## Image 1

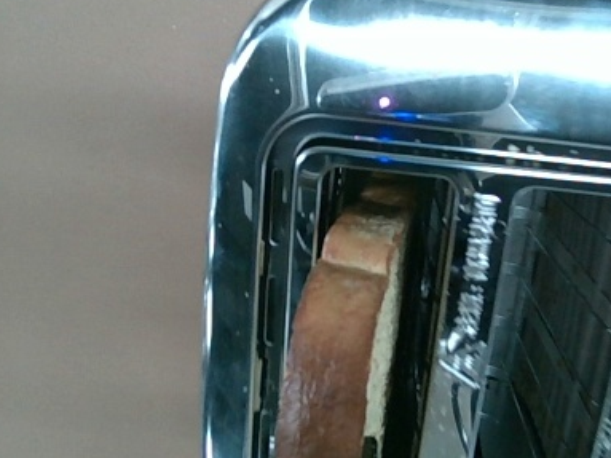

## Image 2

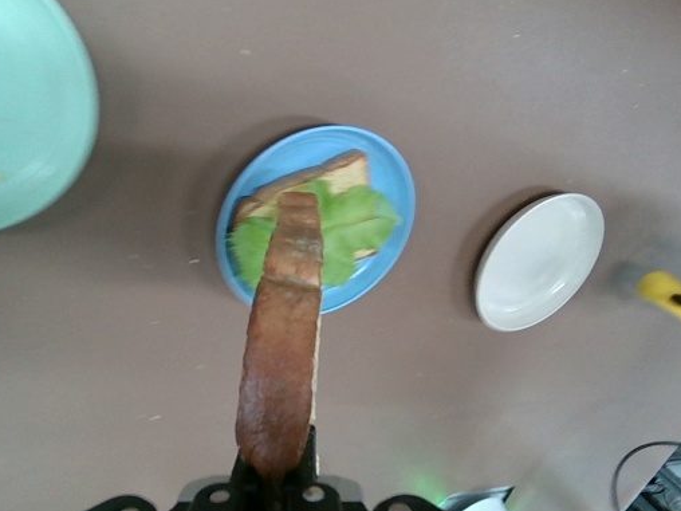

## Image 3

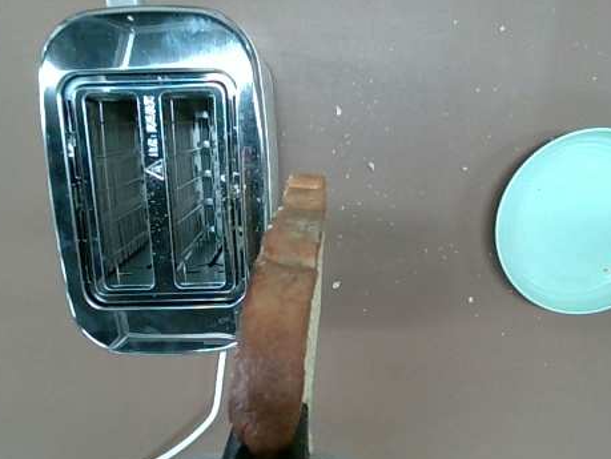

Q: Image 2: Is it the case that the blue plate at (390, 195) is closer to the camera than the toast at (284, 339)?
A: nope
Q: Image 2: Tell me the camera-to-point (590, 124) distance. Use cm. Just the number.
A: 62.7
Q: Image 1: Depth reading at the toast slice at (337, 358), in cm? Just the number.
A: 13.0
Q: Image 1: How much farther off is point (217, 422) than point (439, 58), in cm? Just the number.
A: 3.9
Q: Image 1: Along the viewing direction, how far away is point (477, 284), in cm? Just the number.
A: 16.5
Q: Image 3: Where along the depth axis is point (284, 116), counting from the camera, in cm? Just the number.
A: 52.9
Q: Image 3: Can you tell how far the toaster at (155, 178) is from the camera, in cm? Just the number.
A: 35.7
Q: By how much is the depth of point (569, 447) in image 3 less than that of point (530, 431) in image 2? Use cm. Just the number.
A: 33.5
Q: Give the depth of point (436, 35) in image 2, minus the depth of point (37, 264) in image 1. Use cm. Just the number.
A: 8.5
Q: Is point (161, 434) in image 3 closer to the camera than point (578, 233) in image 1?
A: nope
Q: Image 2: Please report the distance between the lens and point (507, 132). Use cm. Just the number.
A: 57.4
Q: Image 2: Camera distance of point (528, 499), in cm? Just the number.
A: 111.1
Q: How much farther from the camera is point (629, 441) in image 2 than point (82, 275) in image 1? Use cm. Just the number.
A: 82.0
